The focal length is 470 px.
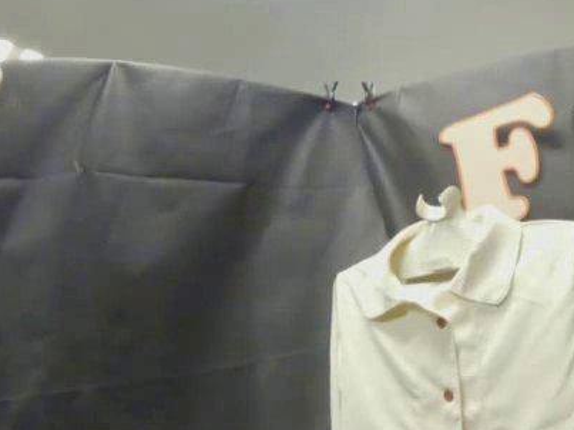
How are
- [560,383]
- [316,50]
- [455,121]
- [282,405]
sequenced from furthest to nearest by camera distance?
1. [316,50]
2. [455,121]
3. [282,405]
4. [560,383]

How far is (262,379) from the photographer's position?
80.7 cm

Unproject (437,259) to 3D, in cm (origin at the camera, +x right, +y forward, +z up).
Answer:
(20.1, 59.4, -6.8)

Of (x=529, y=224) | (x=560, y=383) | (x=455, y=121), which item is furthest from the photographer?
(x=455, y=121)

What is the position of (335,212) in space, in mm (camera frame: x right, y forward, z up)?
(109, 1053, 3)

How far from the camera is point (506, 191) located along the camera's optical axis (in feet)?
2.919

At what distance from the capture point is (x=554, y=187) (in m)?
0.828

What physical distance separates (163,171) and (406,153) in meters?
0.571

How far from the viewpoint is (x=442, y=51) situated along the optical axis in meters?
1.227

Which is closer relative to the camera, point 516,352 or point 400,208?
point 516,352

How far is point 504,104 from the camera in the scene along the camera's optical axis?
974 mm

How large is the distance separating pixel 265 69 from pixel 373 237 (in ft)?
2.780

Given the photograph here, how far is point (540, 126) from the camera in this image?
0.882m

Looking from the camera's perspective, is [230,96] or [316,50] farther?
[316,50]

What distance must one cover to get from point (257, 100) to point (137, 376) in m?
0.708

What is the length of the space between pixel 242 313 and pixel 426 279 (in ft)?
1.263

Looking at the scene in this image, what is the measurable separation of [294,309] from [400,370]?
0.359 meters

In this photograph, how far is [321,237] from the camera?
100.4 cm

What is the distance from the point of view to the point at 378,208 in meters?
1.103

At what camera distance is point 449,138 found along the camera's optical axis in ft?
3.381

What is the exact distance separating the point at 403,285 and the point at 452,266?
0.249 feet

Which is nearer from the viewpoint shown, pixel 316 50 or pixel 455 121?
pixel 455 121

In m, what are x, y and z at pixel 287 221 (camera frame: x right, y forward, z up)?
(0.001, 0.991, -0.015)
